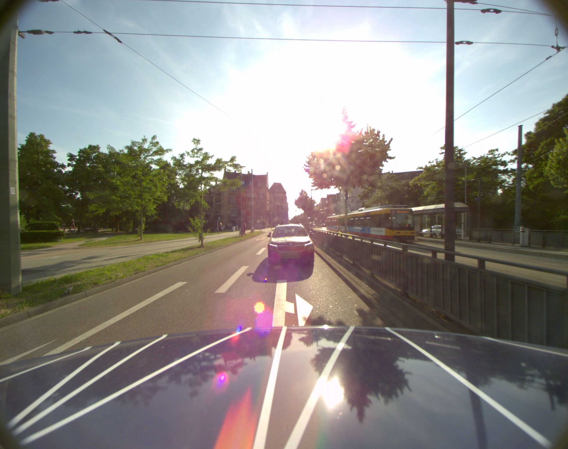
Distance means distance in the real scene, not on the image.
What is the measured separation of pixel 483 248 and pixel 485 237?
3990 millimetres

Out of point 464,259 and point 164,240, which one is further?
point 164,240

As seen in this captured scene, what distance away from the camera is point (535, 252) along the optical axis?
9.37 meters

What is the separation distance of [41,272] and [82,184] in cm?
3184

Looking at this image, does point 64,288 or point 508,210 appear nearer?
point 64,288

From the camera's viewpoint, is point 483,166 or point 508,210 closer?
point 508,210

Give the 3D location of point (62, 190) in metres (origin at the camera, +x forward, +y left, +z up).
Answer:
(22.87, 25.52, 4.11)

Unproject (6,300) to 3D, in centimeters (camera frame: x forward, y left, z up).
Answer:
(424, 594, -157)

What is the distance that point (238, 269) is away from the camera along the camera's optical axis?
7746 millimetres

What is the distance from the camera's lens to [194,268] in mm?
8161

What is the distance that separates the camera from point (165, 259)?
937cm

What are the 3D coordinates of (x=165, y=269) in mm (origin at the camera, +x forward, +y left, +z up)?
(7556, 4518, -1637)

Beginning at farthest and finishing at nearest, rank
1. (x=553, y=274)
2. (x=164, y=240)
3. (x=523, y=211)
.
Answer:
(x=523, y=211), (x=164, y=240), (x=553, y=274)

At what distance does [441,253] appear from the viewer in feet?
36.8

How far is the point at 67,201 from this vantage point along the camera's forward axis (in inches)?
1052

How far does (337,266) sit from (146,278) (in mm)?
6350

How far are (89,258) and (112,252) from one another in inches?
79.7

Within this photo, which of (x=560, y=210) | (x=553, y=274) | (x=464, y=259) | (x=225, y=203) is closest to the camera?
(x=553, y=274)

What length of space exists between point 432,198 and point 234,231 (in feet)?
106

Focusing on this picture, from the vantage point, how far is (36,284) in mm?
5663

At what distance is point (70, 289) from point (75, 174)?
3012 cm

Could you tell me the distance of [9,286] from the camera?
4317 mm

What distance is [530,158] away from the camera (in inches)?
977
